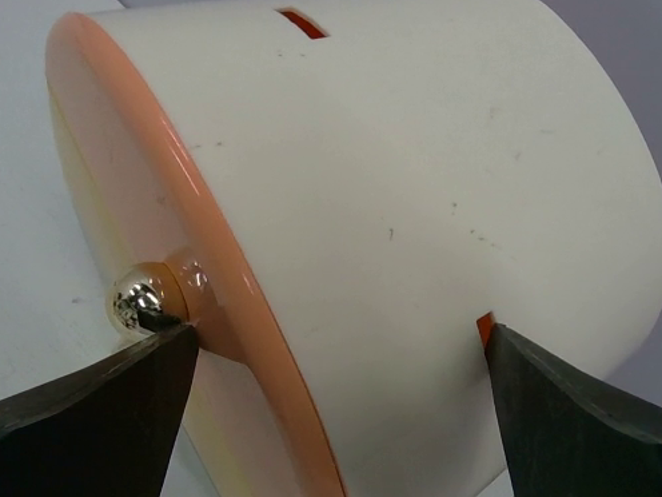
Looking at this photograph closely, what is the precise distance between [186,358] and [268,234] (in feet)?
0.15

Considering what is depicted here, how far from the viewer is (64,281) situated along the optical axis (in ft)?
1.12

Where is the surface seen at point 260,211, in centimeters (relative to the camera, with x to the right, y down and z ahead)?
(-1.7, -0.9, 12.7)

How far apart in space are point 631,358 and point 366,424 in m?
0.26

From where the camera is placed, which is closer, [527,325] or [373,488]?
[373,488]

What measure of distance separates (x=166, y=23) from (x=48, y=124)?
26.9 centimetres

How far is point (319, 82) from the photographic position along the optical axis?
150 millimetres

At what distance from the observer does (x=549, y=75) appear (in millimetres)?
181

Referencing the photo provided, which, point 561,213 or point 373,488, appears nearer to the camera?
point 373,488

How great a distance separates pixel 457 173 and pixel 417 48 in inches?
1.80

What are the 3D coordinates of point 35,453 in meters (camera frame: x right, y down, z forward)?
(-0.044, 0.031, 0.079)

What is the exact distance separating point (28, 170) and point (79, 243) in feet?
0.20

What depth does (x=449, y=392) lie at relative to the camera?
140mm

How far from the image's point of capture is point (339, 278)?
13.0 cm

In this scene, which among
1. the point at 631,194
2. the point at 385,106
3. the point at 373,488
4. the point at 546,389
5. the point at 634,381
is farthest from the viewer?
the point at 634,381

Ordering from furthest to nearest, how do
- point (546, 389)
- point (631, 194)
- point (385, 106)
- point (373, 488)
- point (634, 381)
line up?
point (634, 381) → point (631, 194) → point (385, 106) → point (373, 488) → point (546, 389)

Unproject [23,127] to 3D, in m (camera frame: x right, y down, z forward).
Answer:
(-0.208, -0.081, 0.369)

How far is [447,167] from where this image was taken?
151mm

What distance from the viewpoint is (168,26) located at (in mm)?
152

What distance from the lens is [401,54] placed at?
6.50 inches

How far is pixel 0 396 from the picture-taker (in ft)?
1.00
